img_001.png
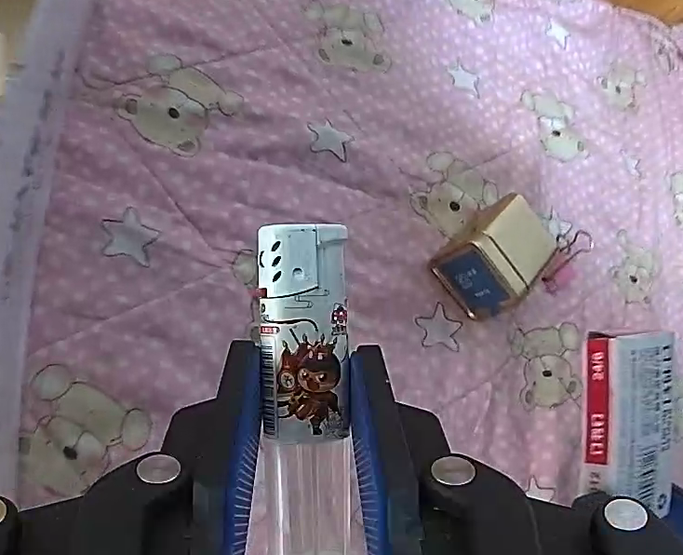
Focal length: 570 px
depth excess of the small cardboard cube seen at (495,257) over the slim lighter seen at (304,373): 18 cm
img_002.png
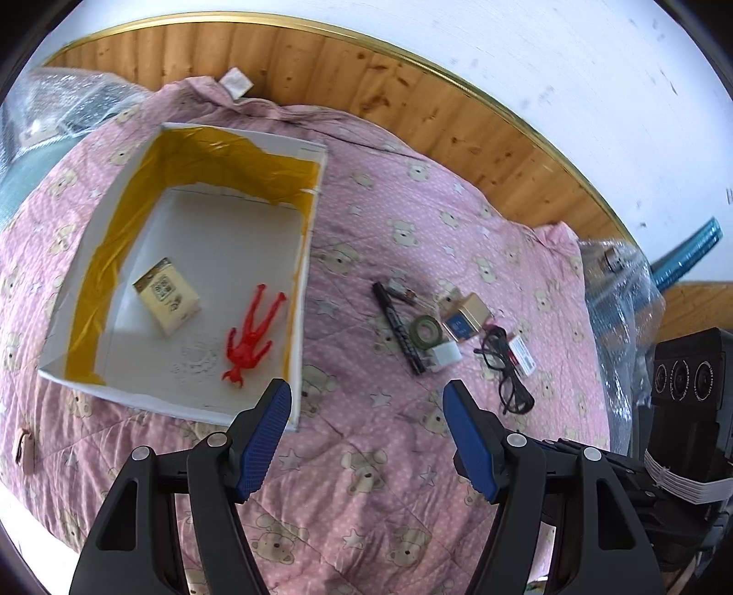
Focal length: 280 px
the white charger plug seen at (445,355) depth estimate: 36 cm
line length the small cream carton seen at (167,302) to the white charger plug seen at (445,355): 35 cm
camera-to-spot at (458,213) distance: 52 cm
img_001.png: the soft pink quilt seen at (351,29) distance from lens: 36 cm
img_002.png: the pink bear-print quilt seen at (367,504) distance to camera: 26 cm
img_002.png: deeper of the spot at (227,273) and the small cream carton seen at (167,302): the spot at (227,273)
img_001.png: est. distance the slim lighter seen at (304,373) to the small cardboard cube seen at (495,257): 20 cm
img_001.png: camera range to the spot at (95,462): 24 cm
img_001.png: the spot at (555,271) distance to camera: 37 cm
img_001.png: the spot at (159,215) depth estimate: 28 cm
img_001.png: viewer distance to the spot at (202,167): 29 cm
